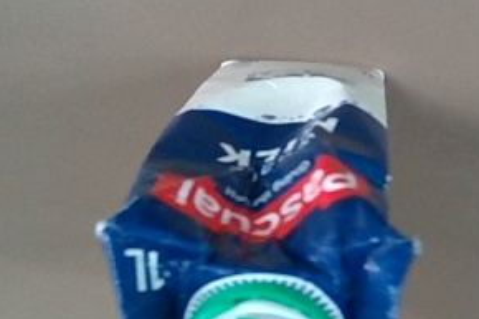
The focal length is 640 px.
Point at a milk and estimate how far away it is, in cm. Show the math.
Location: (265, 242)
Edges: (119, 299), (398, 299)
Span in pixels = 398 − 119 = 279 px
Real span ≈ 5.1 cm
Distance = focal length × real span ÷ span in pixels = 640 × 5.1 ÷ 279 = 11.7 cm
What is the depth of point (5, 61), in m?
0.301
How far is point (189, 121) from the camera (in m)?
0.180
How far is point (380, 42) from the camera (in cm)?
28.9
